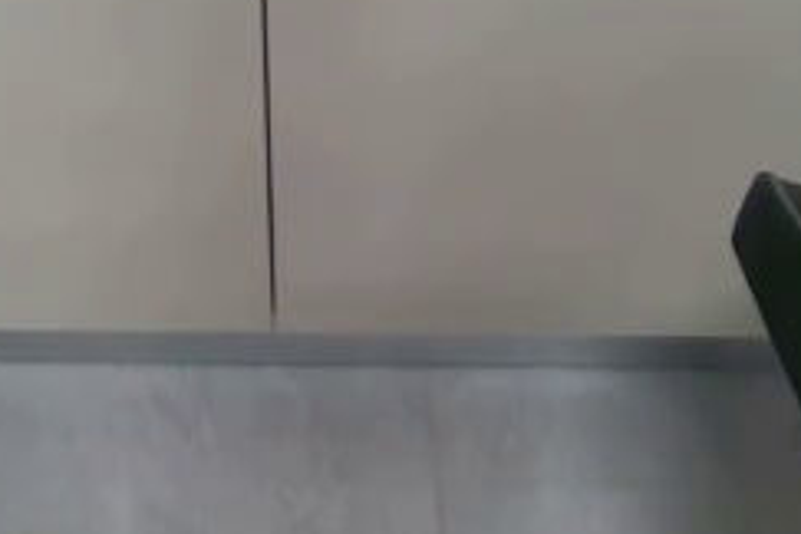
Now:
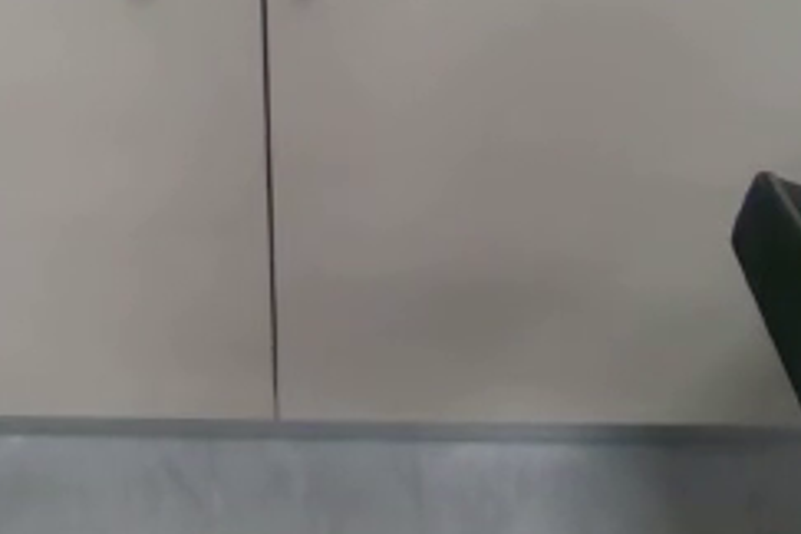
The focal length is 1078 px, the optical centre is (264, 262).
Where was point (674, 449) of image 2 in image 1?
[711, 376]
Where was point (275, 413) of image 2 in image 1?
[272, 328]
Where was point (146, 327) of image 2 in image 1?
[126, 218]
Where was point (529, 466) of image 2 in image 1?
[552, 394]
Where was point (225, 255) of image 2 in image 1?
[213, 124]
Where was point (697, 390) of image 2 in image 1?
[742, 296]
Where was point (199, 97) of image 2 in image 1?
out of view
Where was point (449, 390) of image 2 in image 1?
[466, 296]
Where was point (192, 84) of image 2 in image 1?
out of view
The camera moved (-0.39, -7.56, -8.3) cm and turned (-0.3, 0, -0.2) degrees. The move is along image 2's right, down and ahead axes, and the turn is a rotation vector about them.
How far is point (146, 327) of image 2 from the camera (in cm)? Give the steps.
Match in image 1: (126, 218)
Lens distortion: small
Corrected for the turn = (126, 218) rotated by (0.3, 0, 0.2) degrees = (126, 212)
Disparity in y = 212 - 327 = -115 px
Pixels from centre = 212 - 262 = -50 px
Depth = (focal length * move down - pixels from centre * move ahead) / disparity = (1078 * (-7.56) - (-50) * (-8.3)) / (-115) = (-8149.68 - 415) / (-115) = -8564.68 / (-115) = 74.5 cm
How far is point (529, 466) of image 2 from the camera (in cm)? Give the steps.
Match in image 1: (552, 394)
Lens distortion: small
Corrected for the turn = (552, 394) rotated by (0.3, 0, 0.2) degrees = (551, 389)
Disparity in y = 389 - 466 = -77 px
Pixels from centre = 389 - 262 = 127 px
Depth = (focal length * move down - pixels from centre * move ahead) / disparity = (1078 * (-7.56) - 127 * (-8.3)) / (-77) = (-8149.68 - (-1054.1)) / (-77) = -7095.58 / (-77) = 92.2 cm
